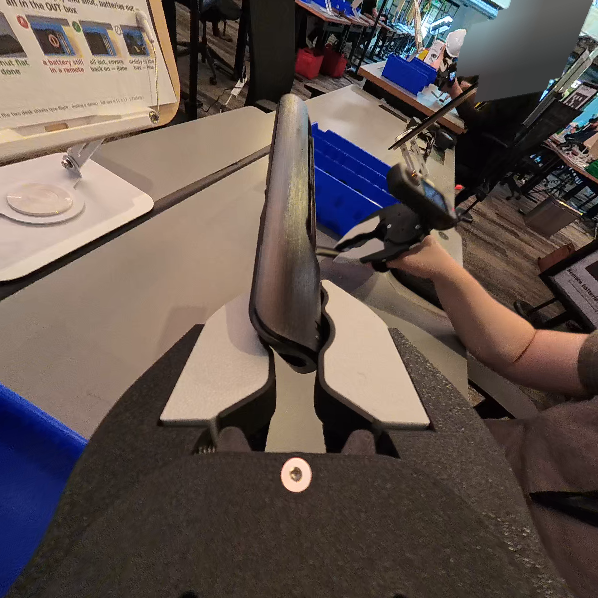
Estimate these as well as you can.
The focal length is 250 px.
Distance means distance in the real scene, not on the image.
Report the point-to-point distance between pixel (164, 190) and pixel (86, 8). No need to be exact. 0.22 m
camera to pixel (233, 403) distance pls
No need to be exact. 0.07 m
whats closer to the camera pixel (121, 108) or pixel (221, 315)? pixel (221, 315)
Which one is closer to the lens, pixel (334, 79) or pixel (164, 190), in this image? pixel (164, 190)
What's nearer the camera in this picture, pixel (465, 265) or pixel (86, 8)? pixel (86, 8)
